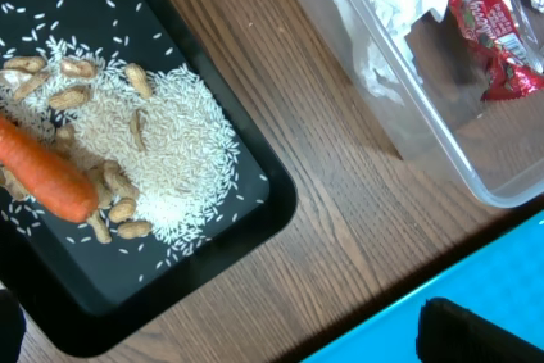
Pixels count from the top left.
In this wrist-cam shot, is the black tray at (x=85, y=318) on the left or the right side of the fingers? left
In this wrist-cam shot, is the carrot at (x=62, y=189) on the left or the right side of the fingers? left
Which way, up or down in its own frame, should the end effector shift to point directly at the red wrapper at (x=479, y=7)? The gripper should go up.
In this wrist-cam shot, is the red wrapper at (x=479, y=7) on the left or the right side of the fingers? right
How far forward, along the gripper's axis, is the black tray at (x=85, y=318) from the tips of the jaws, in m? Something like 0.153 metres.
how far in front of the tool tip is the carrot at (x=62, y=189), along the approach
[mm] About 158 millimetres, forward only.
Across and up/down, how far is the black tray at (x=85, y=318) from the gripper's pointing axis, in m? You'd move 0.101 metres left and 0.162 metres down.
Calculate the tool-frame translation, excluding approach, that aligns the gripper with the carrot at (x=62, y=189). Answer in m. Move the gripper 0.101 metres left and 0.056 metres down.
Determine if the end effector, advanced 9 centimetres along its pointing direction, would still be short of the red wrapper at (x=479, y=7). Yep.
